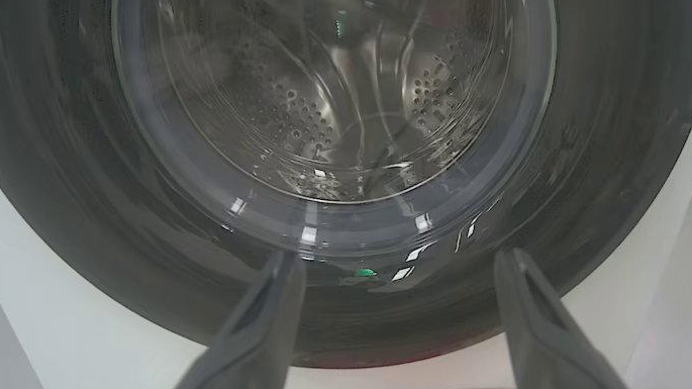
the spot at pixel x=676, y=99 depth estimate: 30 cm
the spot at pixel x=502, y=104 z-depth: 36 cm
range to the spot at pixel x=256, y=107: 40 cm
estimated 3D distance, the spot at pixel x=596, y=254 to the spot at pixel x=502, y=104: 13 cm
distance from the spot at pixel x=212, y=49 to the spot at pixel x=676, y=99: 32 cm
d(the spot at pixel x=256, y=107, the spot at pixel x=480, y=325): 25 cm
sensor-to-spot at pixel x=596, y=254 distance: 35 cm
